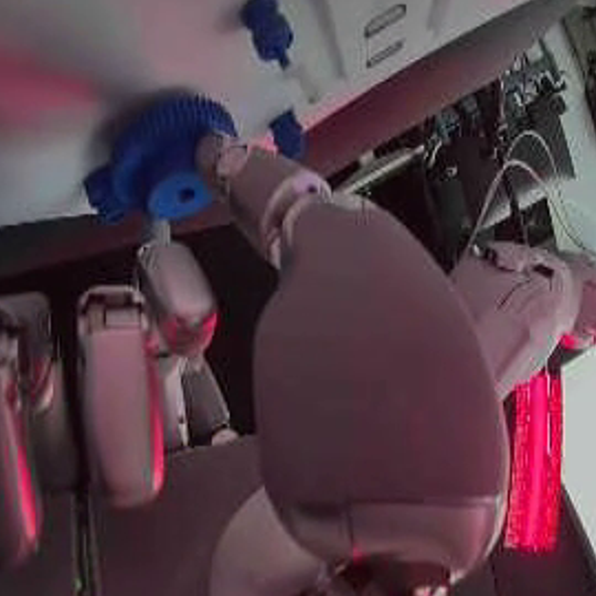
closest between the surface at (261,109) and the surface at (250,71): the surface at (250,71)
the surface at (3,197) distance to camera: 0.089 metres
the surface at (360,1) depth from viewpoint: 0.107 metres
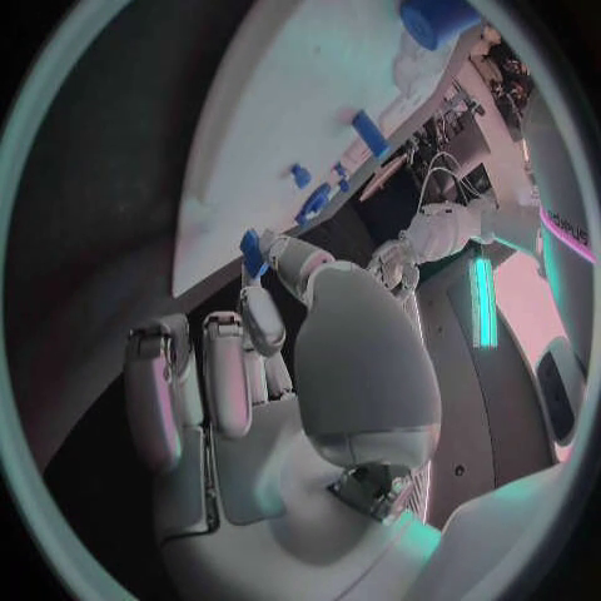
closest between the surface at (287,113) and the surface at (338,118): the surface at (287,113)
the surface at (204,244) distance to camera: 0.136 metres
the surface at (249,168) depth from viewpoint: 0.085 metres
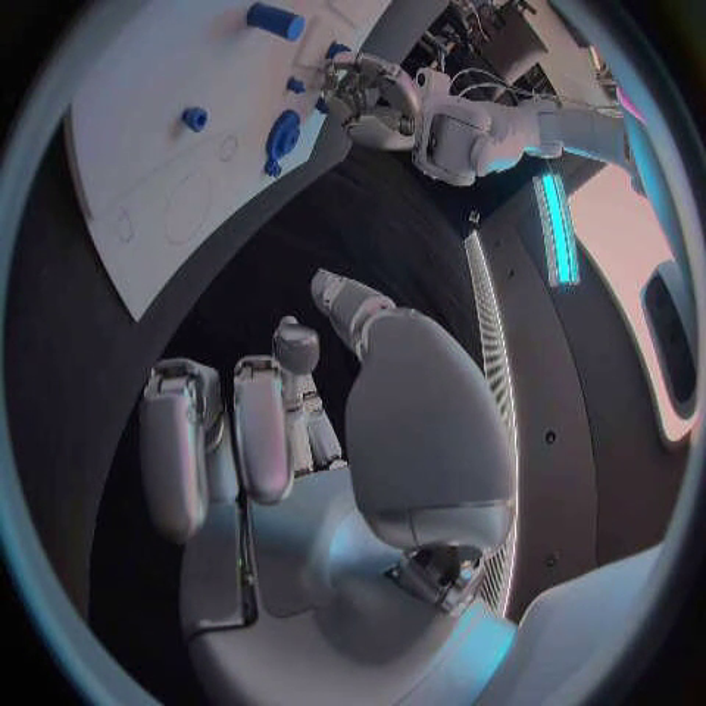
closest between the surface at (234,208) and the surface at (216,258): the surface at (234,208)
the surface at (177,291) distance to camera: 0.199 metres
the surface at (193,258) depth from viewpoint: 0.204 metres
